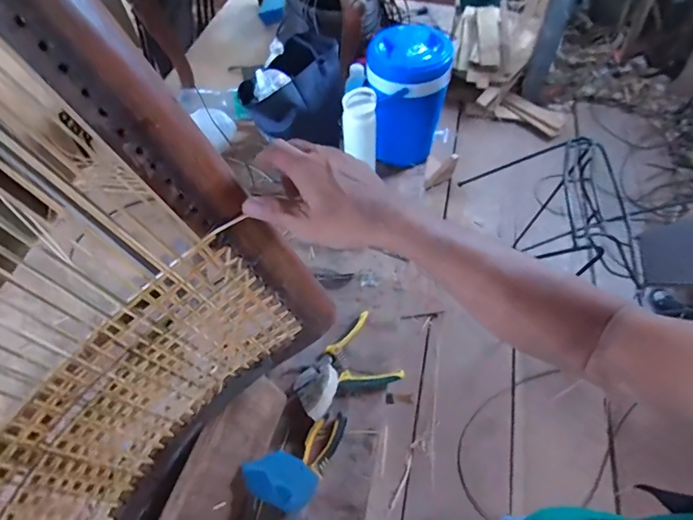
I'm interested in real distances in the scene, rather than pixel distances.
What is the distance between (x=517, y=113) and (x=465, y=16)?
23.94 inches

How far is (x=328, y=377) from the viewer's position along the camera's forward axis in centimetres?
68.7

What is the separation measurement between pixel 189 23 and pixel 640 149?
1961 millimetres

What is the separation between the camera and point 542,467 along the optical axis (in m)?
1.246

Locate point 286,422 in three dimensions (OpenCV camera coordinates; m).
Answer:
(-0.097, 0.264, 0.680)

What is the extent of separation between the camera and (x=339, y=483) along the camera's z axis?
627 millimetres

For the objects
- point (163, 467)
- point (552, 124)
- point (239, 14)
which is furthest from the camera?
point (552, 124)

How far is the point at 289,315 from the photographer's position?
50.5cm

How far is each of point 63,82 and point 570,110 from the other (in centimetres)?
254.5

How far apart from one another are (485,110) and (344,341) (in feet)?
5.899

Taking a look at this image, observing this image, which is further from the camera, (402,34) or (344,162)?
(402,34)

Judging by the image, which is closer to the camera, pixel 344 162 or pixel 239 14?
pixel 344 162

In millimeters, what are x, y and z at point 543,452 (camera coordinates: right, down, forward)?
(588, 573, 1247)

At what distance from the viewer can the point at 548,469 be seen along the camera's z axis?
4.068ft

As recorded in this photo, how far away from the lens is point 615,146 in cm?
183.9

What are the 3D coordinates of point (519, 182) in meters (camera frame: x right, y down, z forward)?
(0.775, -0.346, 1.882)

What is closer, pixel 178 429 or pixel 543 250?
pixel 178 429

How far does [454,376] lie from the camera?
131.5cm

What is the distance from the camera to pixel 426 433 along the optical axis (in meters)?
1.314

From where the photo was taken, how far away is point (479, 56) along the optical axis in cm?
211.9

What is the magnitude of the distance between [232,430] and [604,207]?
1.414 m

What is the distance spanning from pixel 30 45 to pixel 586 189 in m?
1.305

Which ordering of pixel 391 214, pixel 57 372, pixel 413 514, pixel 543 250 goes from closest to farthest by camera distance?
1. pixel 391 214
2. pixel 57 372
3. pixel 413 514
4. pixel 543 250
